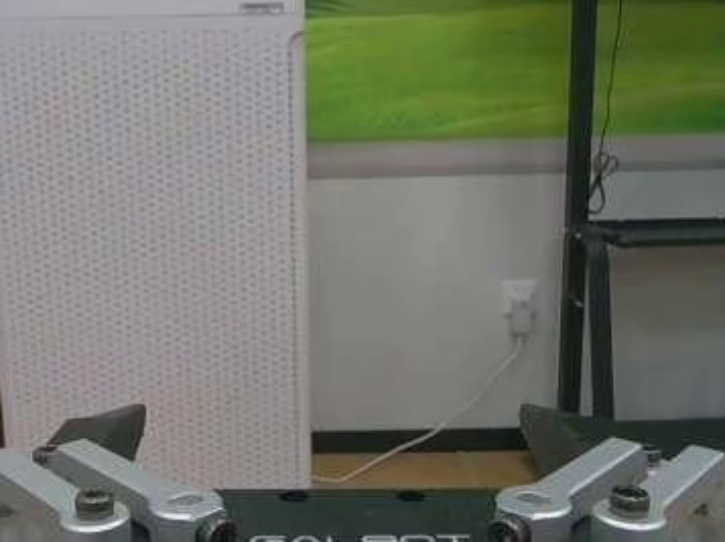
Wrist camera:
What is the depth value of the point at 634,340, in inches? Around 80 inches
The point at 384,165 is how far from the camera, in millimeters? Around 1897 millimeters
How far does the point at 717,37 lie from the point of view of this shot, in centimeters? Around 189 centimeters
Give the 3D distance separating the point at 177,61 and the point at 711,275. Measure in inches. Around 55 inches
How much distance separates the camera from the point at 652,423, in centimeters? Around 204 centimeters
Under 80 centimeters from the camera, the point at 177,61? No
